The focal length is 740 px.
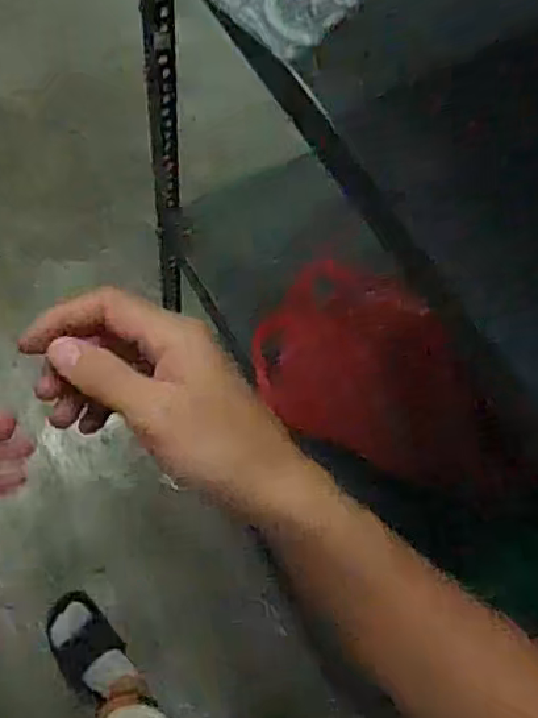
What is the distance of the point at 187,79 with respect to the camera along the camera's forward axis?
87.0 cm

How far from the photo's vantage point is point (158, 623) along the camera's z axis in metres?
1.373

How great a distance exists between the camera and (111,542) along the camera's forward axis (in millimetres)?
1405

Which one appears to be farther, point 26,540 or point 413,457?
point 26,540

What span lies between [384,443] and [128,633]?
808mm

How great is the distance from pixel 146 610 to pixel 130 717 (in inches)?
25.31

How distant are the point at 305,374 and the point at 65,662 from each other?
0.766 meters

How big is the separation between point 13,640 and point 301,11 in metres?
1.260

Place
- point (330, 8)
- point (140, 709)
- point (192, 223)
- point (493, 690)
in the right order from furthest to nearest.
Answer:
point (192, 223) > point (140, 709) > point (330, 8) > point (493, 690)

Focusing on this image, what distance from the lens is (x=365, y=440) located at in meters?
0.822

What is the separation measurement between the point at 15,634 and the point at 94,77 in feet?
4.104

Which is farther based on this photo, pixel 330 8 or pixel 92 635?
pixel 92 635

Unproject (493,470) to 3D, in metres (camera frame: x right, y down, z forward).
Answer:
(0.213, 0.109, 0.736)

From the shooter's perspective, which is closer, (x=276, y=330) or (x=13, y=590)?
(x=276, y=330)

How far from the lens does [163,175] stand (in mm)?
902

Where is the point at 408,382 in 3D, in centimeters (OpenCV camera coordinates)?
(14.2, 2.6, 78.6)

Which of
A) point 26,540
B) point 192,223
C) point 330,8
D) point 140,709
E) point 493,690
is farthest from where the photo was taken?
point 26,540

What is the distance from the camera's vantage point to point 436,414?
0.770 metres

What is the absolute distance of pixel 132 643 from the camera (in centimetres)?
137.2

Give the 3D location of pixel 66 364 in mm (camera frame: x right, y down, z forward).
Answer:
(-95, 3, 337)

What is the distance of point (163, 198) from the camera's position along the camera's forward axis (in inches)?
36.02

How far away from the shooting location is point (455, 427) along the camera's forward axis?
759 mm

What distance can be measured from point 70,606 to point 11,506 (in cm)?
24.9
